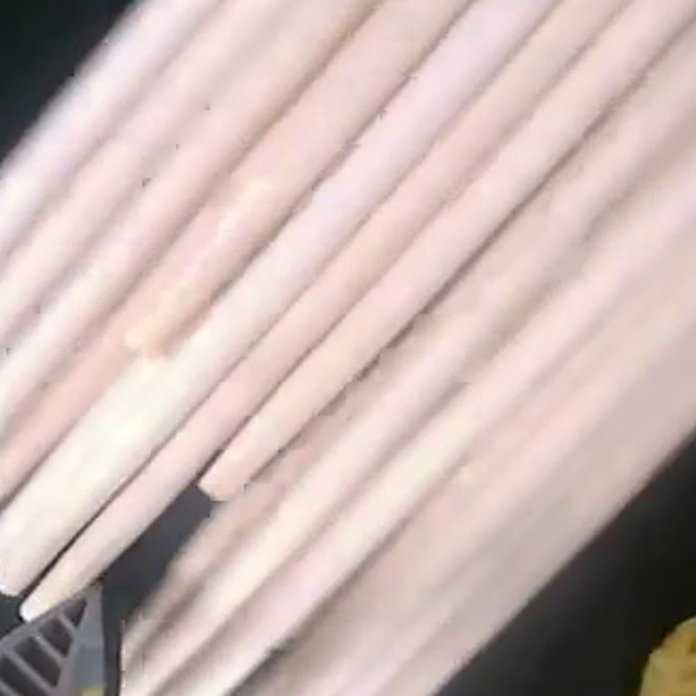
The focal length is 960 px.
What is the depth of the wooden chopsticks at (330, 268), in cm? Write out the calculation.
True size: about 7.5 cm
Endpoints: (109, 38), (590, 538)
Size in pixels = sqrt((590 - 109)^2 + (538 - 38)^2) = 694 px
Distance from the camera = focal length * true size / size in pixels = 960 * 7.5 / 694 = 10.4 cm
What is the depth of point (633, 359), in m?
0.103
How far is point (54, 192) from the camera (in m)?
0.102
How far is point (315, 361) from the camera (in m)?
0.106
